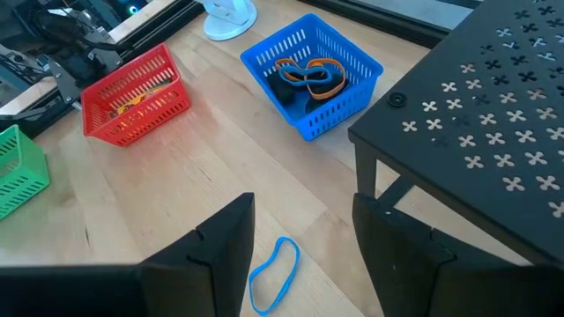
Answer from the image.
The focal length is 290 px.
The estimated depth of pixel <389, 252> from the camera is 7.9 centimeters.
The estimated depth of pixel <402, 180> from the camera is 28.3 centimeters.
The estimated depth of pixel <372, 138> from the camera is 14.4 centimeters.
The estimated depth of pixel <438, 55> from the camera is 15.9 centimeters.
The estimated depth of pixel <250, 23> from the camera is 50.3 centimeters.
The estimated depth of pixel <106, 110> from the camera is 46.5 centimeters.
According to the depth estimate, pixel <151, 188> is 37.5 centimeters from the camera.
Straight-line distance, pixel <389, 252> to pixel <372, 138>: 7.6 centimeters.
